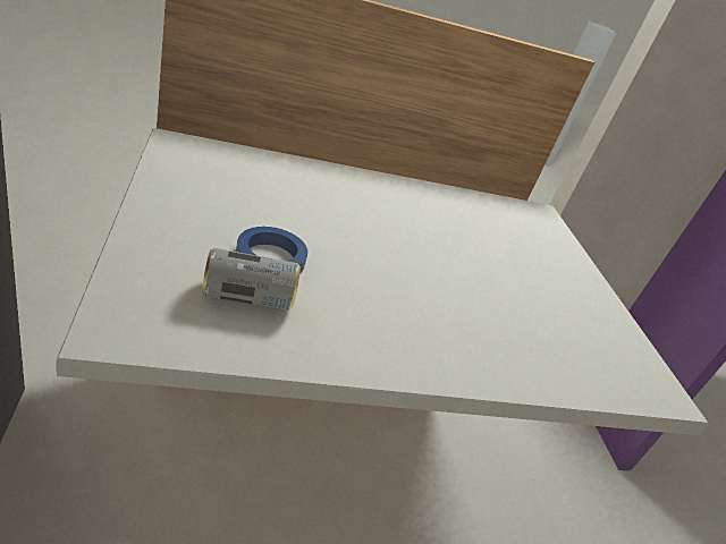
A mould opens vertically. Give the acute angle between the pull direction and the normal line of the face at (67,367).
90 degrees
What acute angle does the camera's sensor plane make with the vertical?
34 degrees
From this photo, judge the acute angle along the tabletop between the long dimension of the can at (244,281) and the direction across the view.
3 degrees
